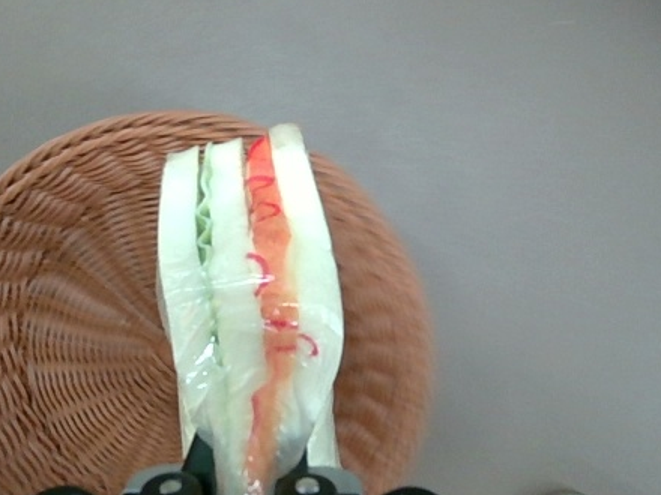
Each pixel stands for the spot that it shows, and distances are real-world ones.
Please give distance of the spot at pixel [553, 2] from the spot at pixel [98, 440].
16.1 inches

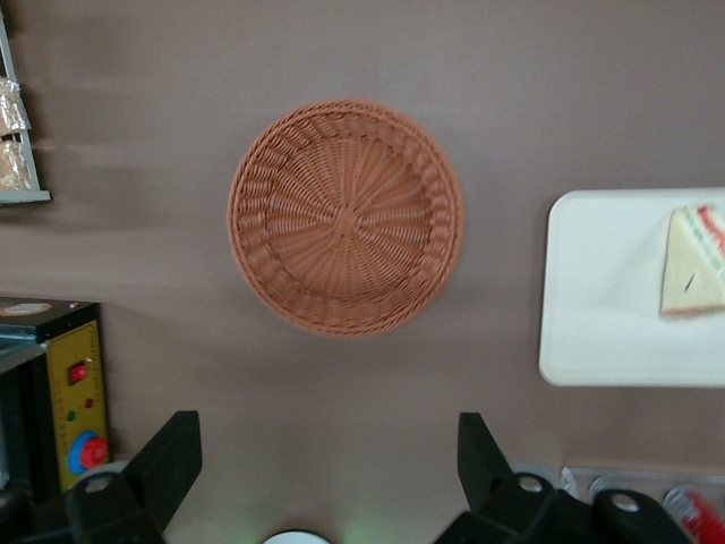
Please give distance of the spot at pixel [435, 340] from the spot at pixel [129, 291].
17.6 inches

